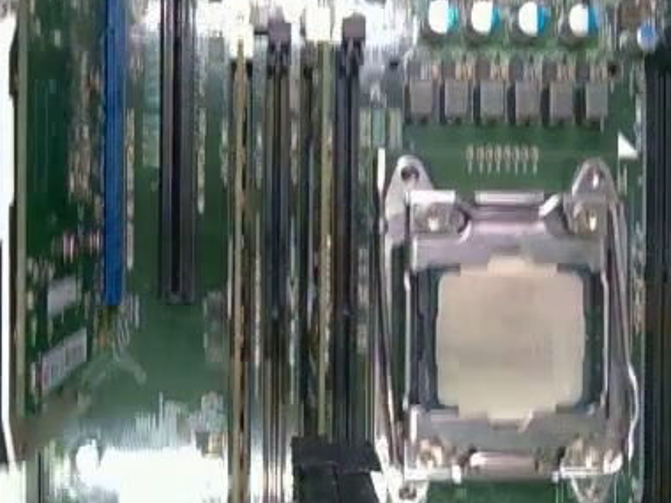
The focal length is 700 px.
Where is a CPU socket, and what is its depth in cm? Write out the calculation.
Location: (507, 385)
Opposite edges: (505, 191), (505, 479)
Size in pixels = 479 - 191 = 288 px
Real size ~ 8.4 cm
Distance from the camera = focal length * real size / size in pixels = 700 * 8.4 / 288 = 20.4 cm
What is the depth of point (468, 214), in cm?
20.3
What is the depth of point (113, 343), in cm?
20.3
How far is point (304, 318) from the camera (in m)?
0.203
